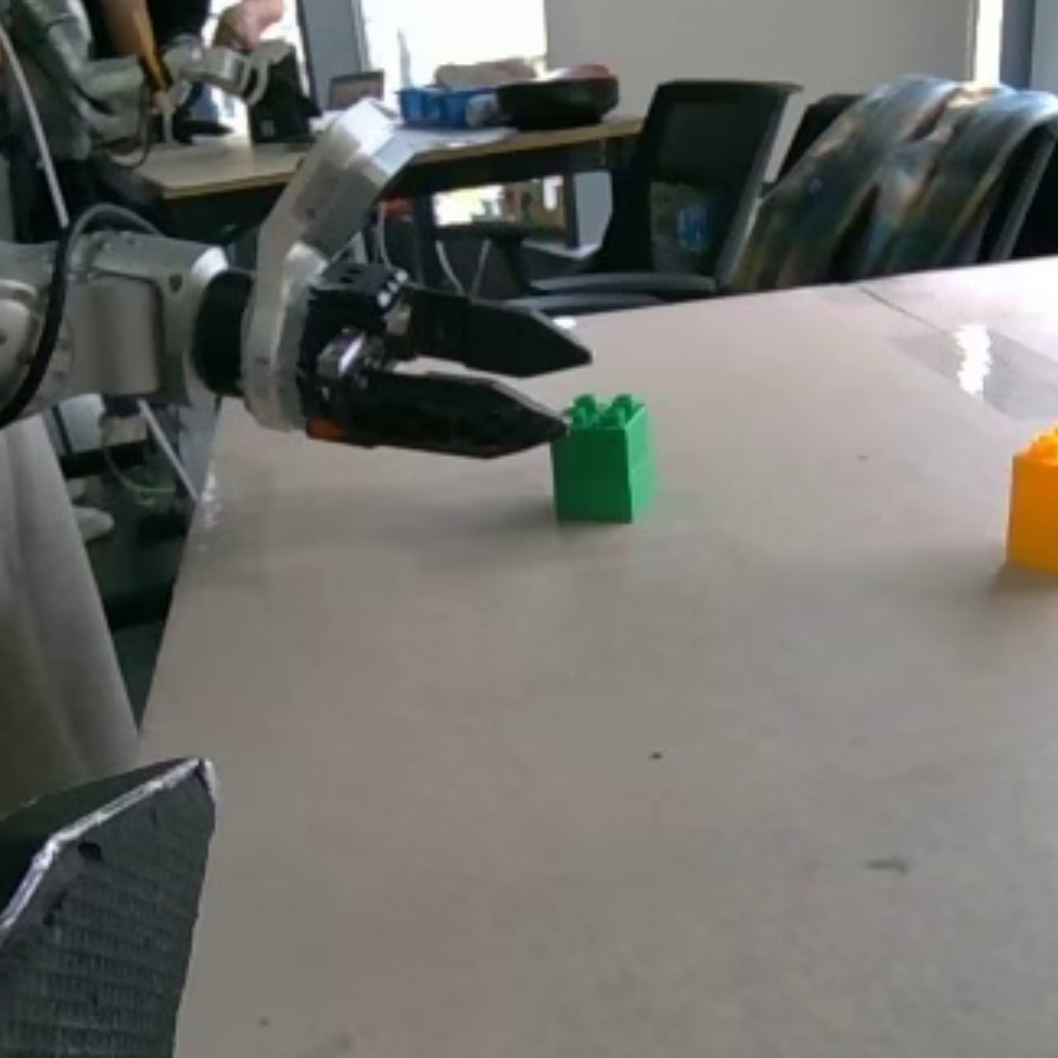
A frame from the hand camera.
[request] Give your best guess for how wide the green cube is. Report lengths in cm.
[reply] Roughly 4 cm
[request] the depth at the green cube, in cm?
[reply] Roughly 48 cm
